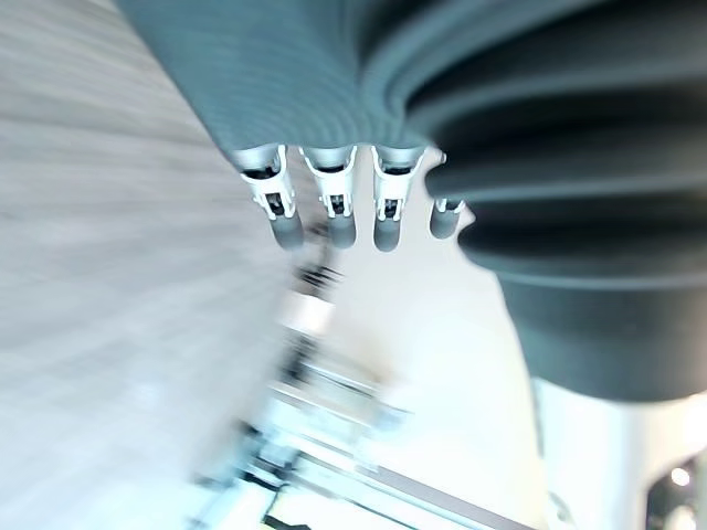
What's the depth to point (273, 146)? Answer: 0.099 meters
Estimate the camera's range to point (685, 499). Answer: 0.099 meters
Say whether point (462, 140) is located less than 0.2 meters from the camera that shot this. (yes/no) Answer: Yes
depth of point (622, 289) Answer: 0.076 meters
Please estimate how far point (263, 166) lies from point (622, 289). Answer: 0.103 meters
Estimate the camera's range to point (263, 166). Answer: 0.106 meters
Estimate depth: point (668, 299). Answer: 0.074 meters
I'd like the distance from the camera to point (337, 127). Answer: 0.079 meters
